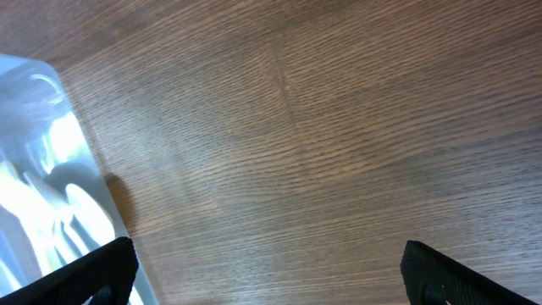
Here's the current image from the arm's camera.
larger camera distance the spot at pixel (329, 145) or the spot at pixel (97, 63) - The spot at pixel (97, 63).
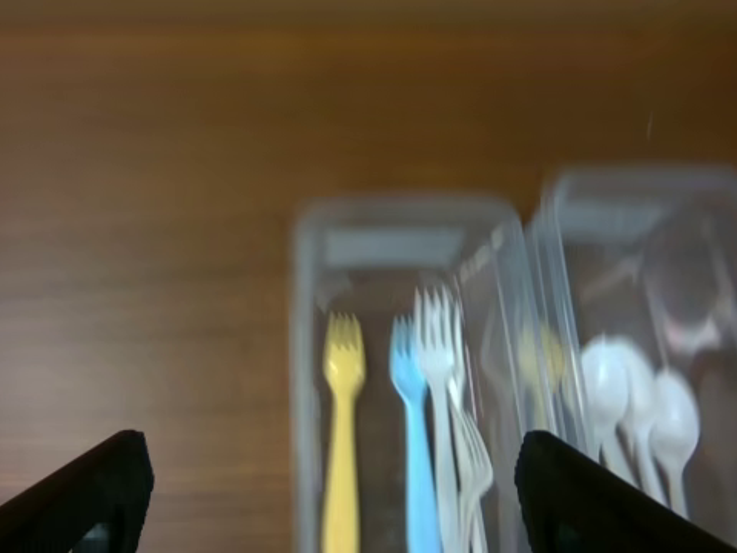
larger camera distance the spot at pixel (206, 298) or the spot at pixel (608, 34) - The spot at pixel (608, 34).
